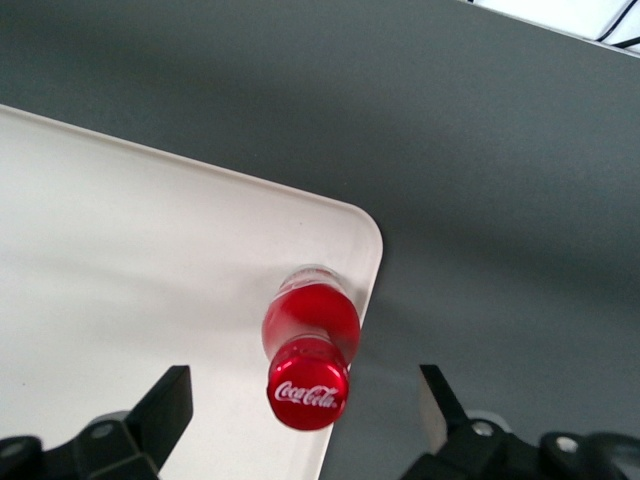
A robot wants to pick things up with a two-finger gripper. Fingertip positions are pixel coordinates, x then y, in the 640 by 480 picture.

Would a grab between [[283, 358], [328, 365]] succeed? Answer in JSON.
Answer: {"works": false, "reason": "too_narrow"}

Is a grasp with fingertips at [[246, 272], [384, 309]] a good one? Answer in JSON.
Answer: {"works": false, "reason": "slips"}

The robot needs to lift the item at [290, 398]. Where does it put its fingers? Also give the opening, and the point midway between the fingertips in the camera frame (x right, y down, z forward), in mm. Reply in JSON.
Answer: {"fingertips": [[247, 368], [365, 361]], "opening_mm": 51, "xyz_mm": [-8, 54, 168]}

